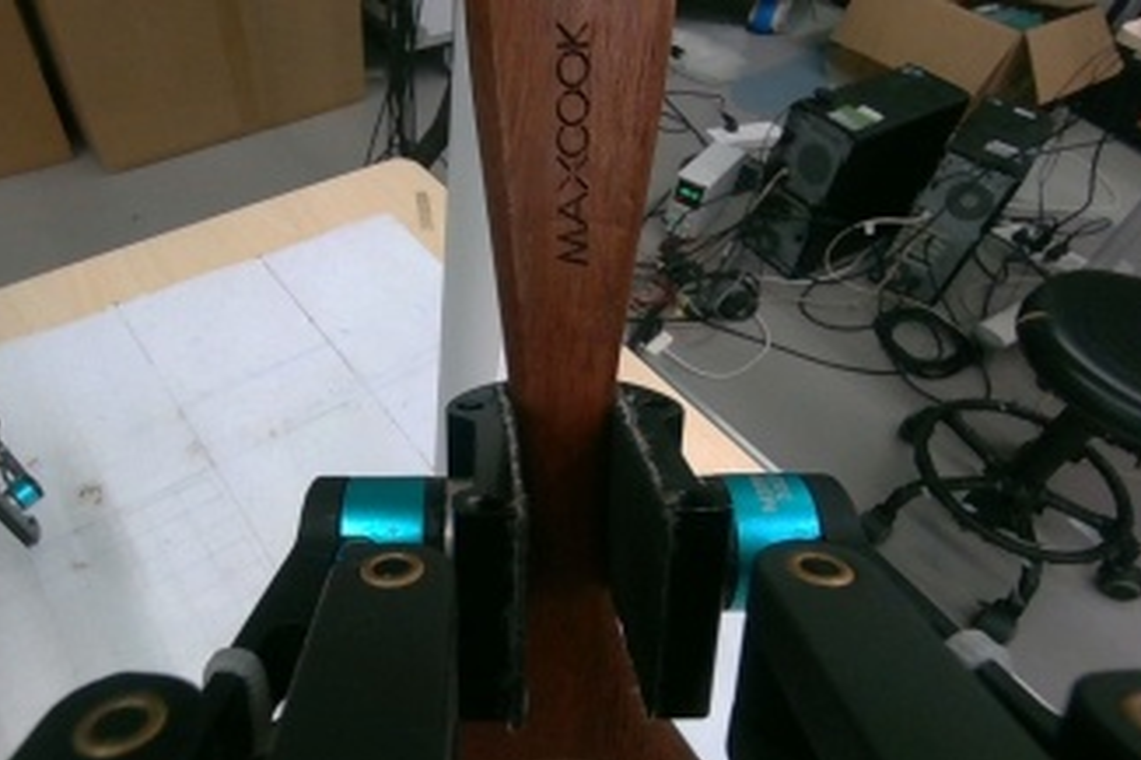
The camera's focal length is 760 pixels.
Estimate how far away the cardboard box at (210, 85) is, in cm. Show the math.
Actual size: about 76.5 cm
Endpoints: (64, 85), (362, 85)
Apparent size = 362 - 64 = 298 px
Depth = focal length * actual size / apparent size = 760 * 76.5 / 298 = 195.1 cm
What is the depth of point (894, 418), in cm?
149.7
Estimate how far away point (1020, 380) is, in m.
1.569
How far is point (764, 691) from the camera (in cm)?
6.8
